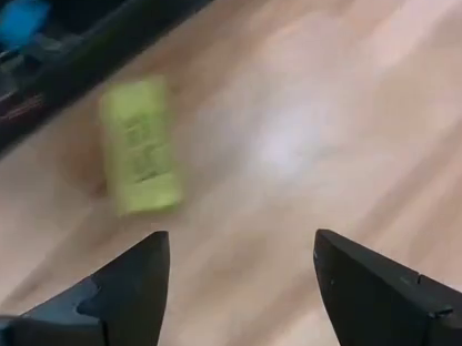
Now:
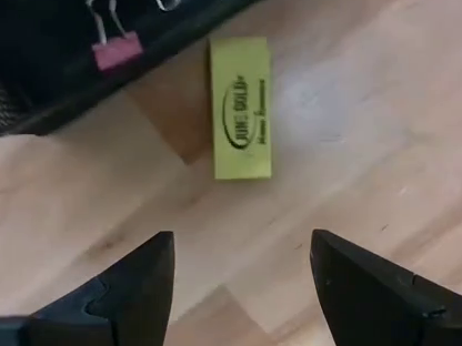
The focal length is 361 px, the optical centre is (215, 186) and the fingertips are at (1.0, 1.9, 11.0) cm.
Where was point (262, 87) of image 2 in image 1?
[156, 121]
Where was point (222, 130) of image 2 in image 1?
[123, 166]
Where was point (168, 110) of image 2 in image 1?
[70, 155]
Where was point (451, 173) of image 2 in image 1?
[360, 183]
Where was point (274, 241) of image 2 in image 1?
[200, 267]
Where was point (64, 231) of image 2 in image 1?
out of view
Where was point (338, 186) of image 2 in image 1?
[248, 209]
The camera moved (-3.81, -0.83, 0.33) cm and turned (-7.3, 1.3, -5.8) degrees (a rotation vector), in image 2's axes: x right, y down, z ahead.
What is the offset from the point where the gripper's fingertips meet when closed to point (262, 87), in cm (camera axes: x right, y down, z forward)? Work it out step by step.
Match in image 1: (156, 121)
Lens distortion: small
Corrected for the turn = (156, 121) rotated by (7.3, -1.3, 5.8) degrees = (155, 65)
Parallax in x = 155 - 262 = -107 px
Pixels from centre = 155 - 215 = -60 px
Depth = (focal length · move right - pixels from centre · move ahead) / parallax = (361 · (-3.81) - (-60) · 0.33) / (-107) = (-1375.41 - (-19.8)) / (-107) = -1355.61 / (-107) = 12.7 cm
Right of the camera = (x - centre x) · depth / focal length = (262 - 215) · 12.7 / 361 = 1.7 cm
Down from the camera = (y - centre y) · depth / focal length = (87 - 186) · 12.7 / 361 = -3.5 cm
From the fingertips = (right, down, depth) - fingertips = (1.7, -3.5, 12.7) - (1.0, 1.9, 11.0) = (0.7, -5.4, 1.7) cm
Would closing now pinch that exact spot? no
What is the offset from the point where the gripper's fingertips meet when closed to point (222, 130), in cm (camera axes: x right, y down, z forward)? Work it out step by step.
Match in image 1: (123, 166)
Lens distortion: small
Corrected for the turn = (123, 166) rotated by (7.3, -1.3, 5.8) degrees = (117, 109)
Parallax in x = 117 - 222 = -105 px
Pixels from centre = 117 - 215 = -98 px
Depth = (focal length · move right - pixels from centre · move ahead) / parallax = (361 · (-3.81) - (-98) · 0.33) / (-105) = (-1375.41 - (-32.34)) / (-105) = -1343.07 / (-105) = 12.8 cm
Right of the camera = (x - centre x) · depth / focal length = (222 - 215) · 12.8 / 361 = 0.2 cm
Down from the camera = (y - centre y) · depth / focal length = (130 - 186) · 12.8 / 361 = -2.0 cm
From the fingertips = (right, down, depth) - fingertips = (0.2, -2.0, 12.8) - (1.0, 1.9, 11.0) = (-0.8, -3.9, 1.8) cm
Would closing now pinch that exact spot? no
